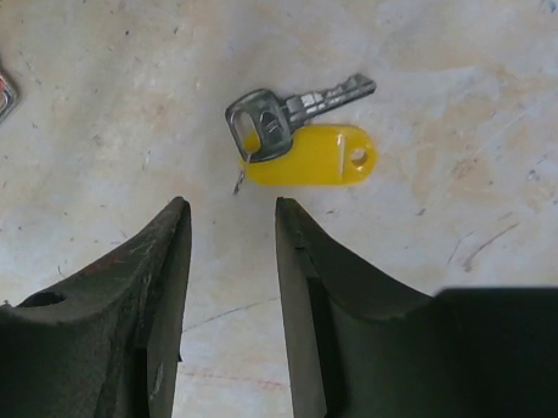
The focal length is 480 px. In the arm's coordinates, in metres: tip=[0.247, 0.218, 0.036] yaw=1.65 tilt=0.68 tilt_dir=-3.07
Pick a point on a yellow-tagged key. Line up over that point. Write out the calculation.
Yellow-tagged key: pixel (330, 154)
Where the gripper would land: (236, 182)
Error right in the image ≈ 0.034 m
Error up in the image ≈ 0.010 m
Image right, in the arm's axes = (cos(yaw), sin(yaw)) = (cos(1.65), sin(1.65)) = (-0.079, 0.997)
Image up, in the arm's axes = (-sin(yaw), cos(yaw)) = (-0.997, -0.079)
Move = error right × image right + error up × image up = 0.034 × (-0.079, 0.997) + 0.010 × (-0.997, -0.079) = (-0.013, 0.033) m
New position = tip + move = (0.247, 0.218) + (-0.013, 0.033) = (0.234, 0.251) m
Distance to move = √((-0.013)² + 0.033²) = 0.035 m
Already lined up (within 0.02 m)? 0.035 ≥ 0.02, so no
